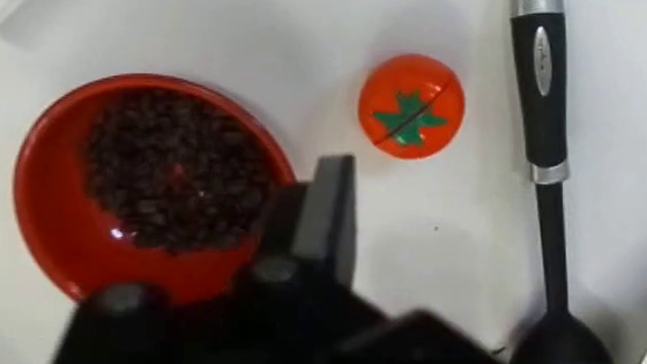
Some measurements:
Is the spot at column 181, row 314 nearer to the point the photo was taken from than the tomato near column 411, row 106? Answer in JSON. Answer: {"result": true}
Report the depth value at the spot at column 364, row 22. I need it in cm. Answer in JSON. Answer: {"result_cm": 48.1}
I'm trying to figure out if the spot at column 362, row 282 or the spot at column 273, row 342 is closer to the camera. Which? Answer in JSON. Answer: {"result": "spot at column 273, row 342"}
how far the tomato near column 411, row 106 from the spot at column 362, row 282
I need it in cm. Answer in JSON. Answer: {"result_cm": 14.7}
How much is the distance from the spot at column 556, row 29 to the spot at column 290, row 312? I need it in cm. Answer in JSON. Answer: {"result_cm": 37.3}
